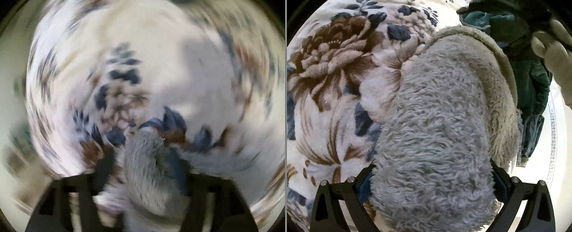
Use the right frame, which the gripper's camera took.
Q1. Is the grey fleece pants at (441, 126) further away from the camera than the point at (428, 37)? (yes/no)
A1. no

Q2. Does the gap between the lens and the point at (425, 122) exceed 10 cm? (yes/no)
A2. no

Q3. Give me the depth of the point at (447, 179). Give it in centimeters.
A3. 5.9 cm

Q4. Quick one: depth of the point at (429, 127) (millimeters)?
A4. 71 mm

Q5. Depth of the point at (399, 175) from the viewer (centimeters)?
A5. 6.2 cm

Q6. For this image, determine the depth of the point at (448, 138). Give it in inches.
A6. 2.7 in

